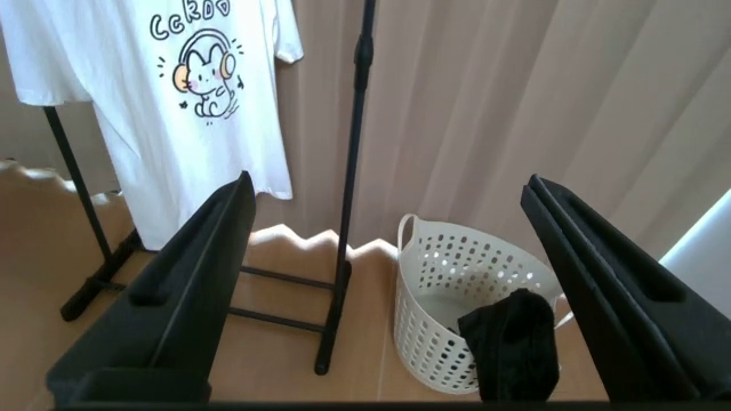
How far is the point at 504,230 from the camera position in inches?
49.08

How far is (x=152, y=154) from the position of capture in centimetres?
74.2

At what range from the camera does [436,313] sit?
1.205m

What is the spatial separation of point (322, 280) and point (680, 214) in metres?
1.126

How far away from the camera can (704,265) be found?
1053 mm

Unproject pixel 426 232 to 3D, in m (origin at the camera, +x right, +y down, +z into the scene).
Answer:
(0.179, 0.073, 1.076)

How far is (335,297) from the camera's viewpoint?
44.66 inches

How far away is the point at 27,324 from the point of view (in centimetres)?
103.8

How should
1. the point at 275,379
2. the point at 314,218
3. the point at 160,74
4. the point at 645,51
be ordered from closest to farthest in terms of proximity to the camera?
the point at 160,74, the point at 645,51, the point at 275,379, the point at 314,218

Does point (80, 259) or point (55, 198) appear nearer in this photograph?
point (80, 259)

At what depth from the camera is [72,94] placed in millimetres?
577

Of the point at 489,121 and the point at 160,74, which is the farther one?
the point at 489,121

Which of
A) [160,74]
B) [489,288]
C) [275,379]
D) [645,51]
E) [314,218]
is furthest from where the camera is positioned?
[314,218]

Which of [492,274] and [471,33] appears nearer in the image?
[471,33]

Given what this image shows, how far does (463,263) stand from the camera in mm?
1162

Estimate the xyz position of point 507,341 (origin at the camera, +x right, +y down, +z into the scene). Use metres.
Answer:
(0.296, 0.279, 0.766)

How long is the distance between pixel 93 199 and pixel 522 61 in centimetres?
156.5

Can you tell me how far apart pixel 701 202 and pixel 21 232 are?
7.161ft

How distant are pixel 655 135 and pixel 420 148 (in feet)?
1.979

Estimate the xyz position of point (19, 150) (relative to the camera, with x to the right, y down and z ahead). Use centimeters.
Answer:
(-134.1, -22.2, 142.4)

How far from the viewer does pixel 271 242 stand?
4.590 ft

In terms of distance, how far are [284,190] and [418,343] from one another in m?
0.547

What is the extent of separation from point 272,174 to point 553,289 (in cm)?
80.5
